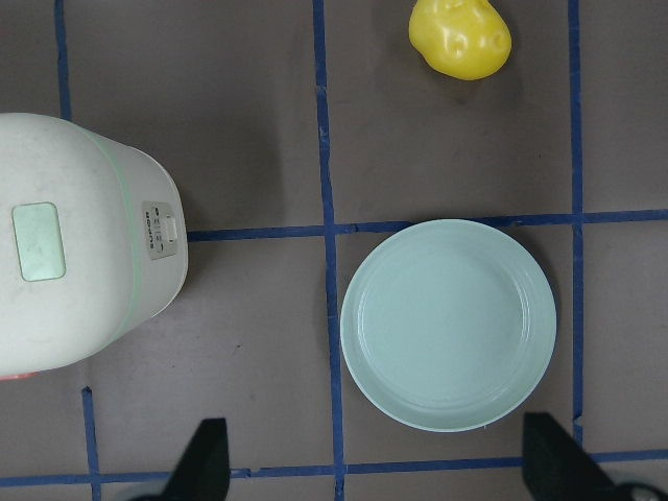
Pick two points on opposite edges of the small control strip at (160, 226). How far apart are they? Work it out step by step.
Actual span ≈ 4.2 cm
Endpoints: (157, 202), (165, 257)
Span in the image = √((165 − 157)² + (257 − 202)²) = 56 px
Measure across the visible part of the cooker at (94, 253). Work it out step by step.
Actual span ≈ 14.5 cm
Endpoints: (94, 133), (94, 354)
Span in the image = 354 − 133 = 221 px
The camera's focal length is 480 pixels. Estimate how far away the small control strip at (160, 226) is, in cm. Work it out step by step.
Depth = focal length × actual span / span in the image = 480 × 4.2 / 56 = 36.0 cm
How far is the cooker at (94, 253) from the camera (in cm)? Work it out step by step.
Depth = focal length × actual span / span in the image = 480 × 14.5 / 221 = 31.5 cm
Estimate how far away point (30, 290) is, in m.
0.29
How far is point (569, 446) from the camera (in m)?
0.12
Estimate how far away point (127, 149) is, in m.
0.37
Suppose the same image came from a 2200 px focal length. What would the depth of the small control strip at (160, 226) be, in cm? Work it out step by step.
Depth = focal length × actual span / span in the image = 2200 × 4.2 / 56 = 165.0 cm
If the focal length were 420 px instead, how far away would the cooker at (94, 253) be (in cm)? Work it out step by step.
Depth = focal length × actual span / span in the image = 420 × 14.5 / 221 = 27.6 cm
